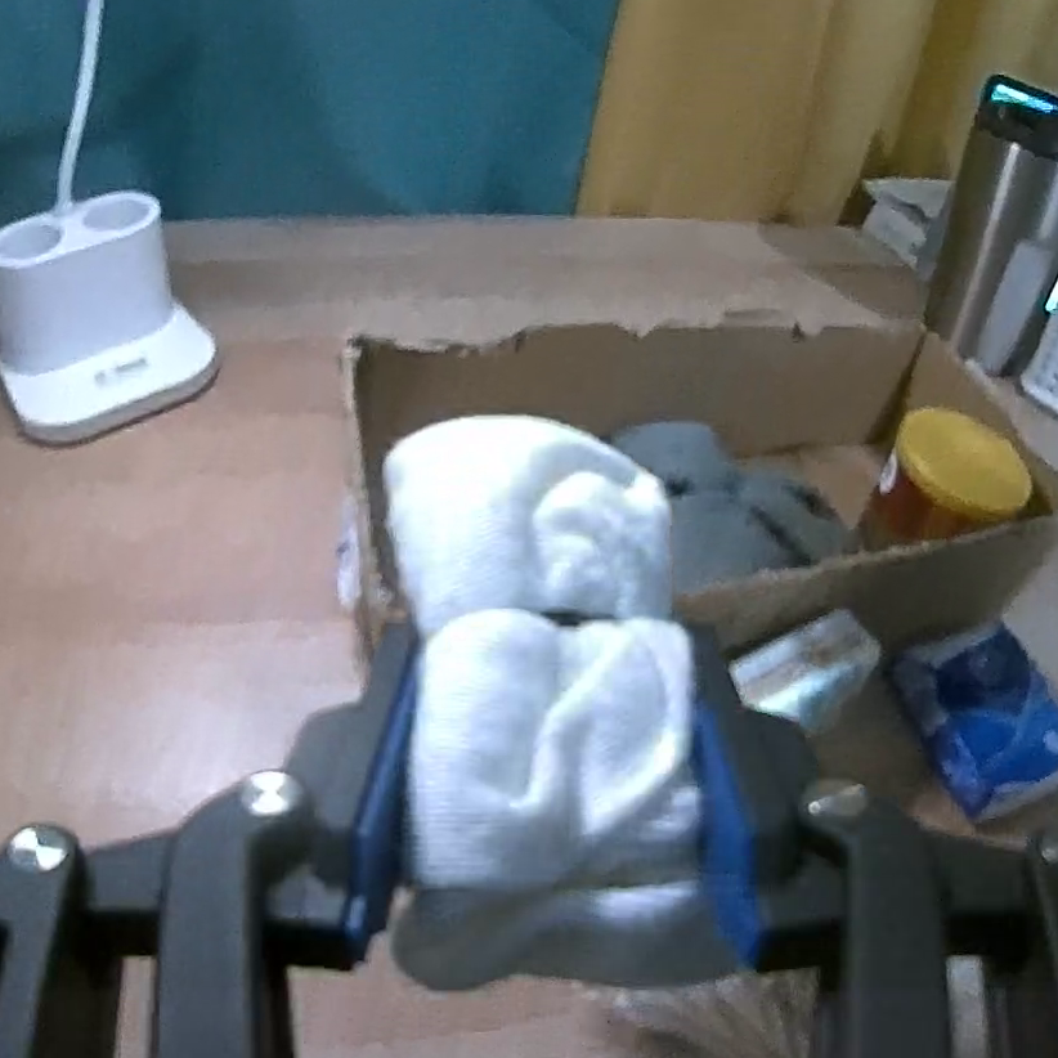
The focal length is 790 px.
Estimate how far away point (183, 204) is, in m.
0.476
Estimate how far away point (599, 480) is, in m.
0.125
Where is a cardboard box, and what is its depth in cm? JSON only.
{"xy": [811, 402], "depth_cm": 33.8}
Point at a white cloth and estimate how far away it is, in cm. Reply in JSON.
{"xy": [503, 511], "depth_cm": 11.5}
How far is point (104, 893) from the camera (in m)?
0.064
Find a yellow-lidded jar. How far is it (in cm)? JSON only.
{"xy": [954, 476], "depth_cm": 25.1}
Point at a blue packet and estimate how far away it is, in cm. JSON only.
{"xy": [998, 733], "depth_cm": 22.3}
